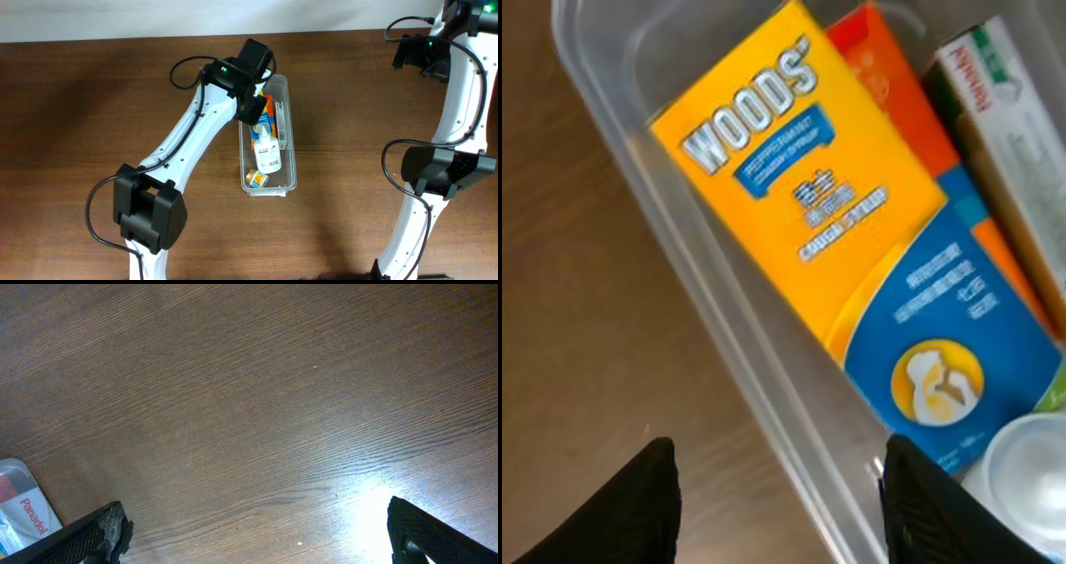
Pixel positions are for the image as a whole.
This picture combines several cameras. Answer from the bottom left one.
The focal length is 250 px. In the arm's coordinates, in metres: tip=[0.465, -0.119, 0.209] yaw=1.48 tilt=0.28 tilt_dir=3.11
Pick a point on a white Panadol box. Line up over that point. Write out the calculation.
White Panadol box: at (28, 510)
Where the gripper would land: (250, 425)
Gap right in the image ≈ -0.263 m
Gap up in the image ≈ -0.099 m
Image right, in the arm's axes = (cos(yaw), sin(yaw)) = (cos(1.48), sin(1.48)) = (0.091, 0.996)
Image up, in the arm's axes = (-sin(yaw), cos(yaw)) = (-0.996, 0.091)
Move = gap right · image right + gap up · image up = -0.263 · (0.091, 0.996) + (-0.099) · (-0.996, 0.091) = (0.075, -0.271) m
Target = tip + move = (0.465, -0.119) + (0.075, -0.271) = (0.540, -0.390) m
Length of the move = √(0.075² + (-0.271)²) = 0.281 m
Lined up before moving (within 0.02 m)? 0.281 ≥ 0.02, so no
